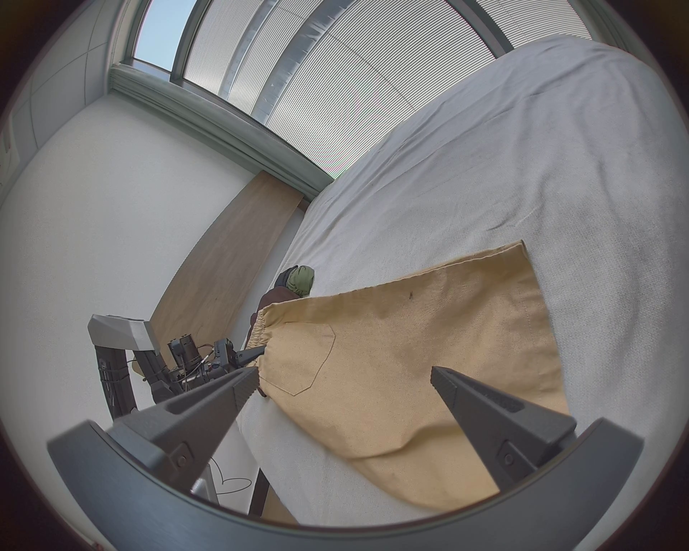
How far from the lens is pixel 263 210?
1.154 metres

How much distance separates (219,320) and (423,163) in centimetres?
105.0

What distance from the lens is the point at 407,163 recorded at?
0.458 meters

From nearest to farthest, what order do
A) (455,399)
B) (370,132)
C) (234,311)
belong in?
(455,399) → (234,311) → (370,132)

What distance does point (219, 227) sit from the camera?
949mm

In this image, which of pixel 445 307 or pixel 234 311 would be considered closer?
pixel 445 307

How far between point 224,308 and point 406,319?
955 millimetres

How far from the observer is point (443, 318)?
0.542 ft

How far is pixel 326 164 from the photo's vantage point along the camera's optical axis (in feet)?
4.025

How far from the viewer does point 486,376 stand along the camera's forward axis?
0.108 m

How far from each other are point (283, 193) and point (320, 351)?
1.326m

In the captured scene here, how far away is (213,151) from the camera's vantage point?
1.086 metres

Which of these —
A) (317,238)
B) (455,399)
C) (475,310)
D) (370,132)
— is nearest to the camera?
(455,399)

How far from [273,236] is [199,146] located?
99.6cm

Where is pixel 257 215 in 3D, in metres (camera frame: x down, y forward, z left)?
(-0.398, 1.114, 0.565)

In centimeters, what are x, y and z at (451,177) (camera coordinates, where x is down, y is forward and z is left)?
(-18.4, 29.1, -19.9)

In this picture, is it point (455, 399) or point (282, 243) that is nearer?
point (455, 399)

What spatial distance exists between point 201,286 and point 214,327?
0.221 m

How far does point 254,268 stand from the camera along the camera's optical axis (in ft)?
3.310

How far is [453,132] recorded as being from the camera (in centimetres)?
35.4

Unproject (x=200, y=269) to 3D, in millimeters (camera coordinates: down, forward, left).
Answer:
(-38, 831, 756)

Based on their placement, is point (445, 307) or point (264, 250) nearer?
point (445, 307)

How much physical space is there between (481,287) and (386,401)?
142 mm
